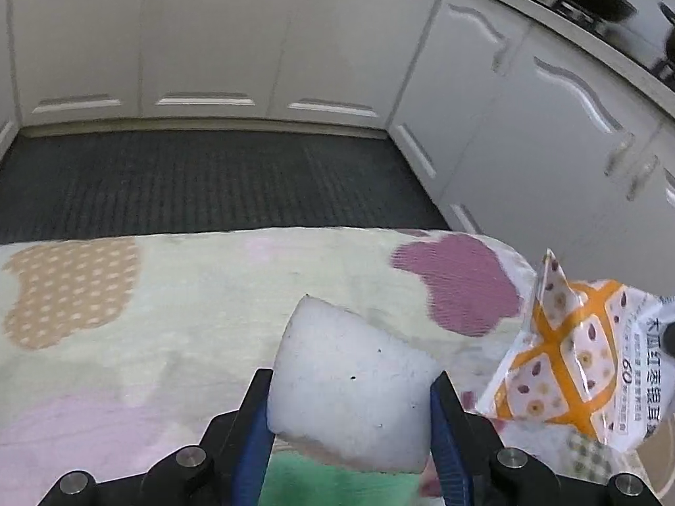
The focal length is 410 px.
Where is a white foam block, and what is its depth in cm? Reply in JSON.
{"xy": [350, 388], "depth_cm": 10.6}
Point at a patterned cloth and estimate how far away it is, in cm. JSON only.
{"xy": [43, 361], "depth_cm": 20.3}
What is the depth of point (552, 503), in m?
0.062
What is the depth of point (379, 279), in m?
0.332
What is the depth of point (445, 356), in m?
0.300
